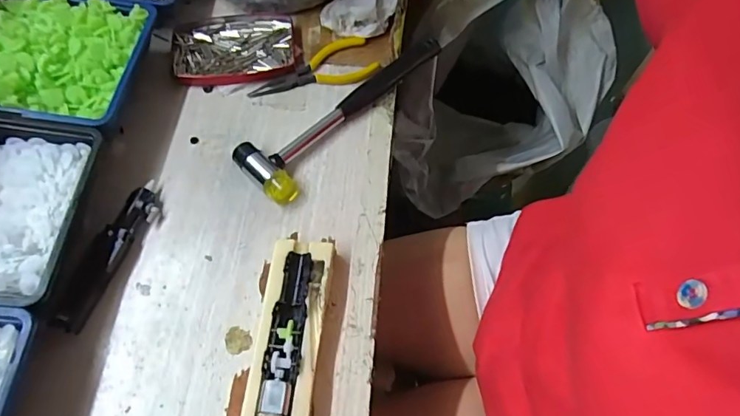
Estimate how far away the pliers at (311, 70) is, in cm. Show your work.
Edges: (247, 95), (379, 62)
Real size across the view ~ 13.4 cm
Size in the image = sqrt((379 - 247)**2 + (95 - 62)**2) = 136 px
Focal length ~ 490 px
Distance from the camera = focal length * real size / size in the image = 490 * 13.4 / 136 = 48.3 cm
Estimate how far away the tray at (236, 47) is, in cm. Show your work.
Edges: (172, 55), (301, 43)
Real size across the view ~ 13.2 cm
Size in the image = sqrt((301 - 172)**2 + (55 - 43)**2) = 130 px
Distance from the camera = focal length * real size / size in the image = 490 * 13.2 / 130 = 49.8 cm
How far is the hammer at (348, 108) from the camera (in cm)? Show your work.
Edges: (269, 198), (428, 39)
Real size across the view ~ 21.0 cm
Size in the image = sqrt((428 - 269)**2 + (198 - 39)**2) = 225 px
Distance from the camera = focal length * real size / size in the image = 490 * 21.0 / 225 = 45.7 cm
